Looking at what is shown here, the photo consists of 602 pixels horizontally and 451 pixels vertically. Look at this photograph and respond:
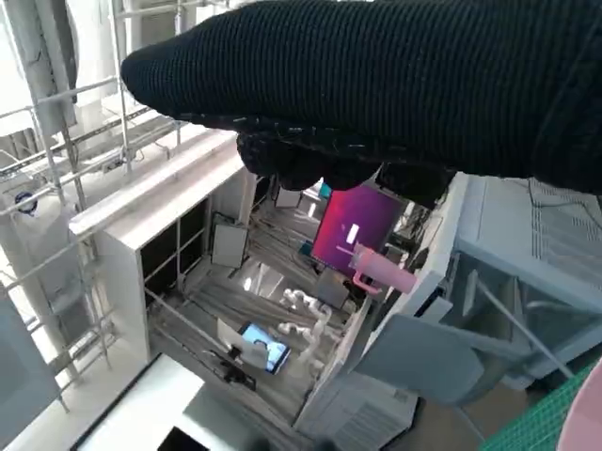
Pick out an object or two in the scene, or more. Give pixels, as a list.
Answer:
- lit purple screen [353,230]
- small screen [263,349]

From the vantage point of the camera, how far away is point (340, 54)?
0.07 m

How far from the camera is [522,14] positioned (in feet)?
0.19

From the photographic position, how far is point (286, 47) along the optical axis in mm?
72
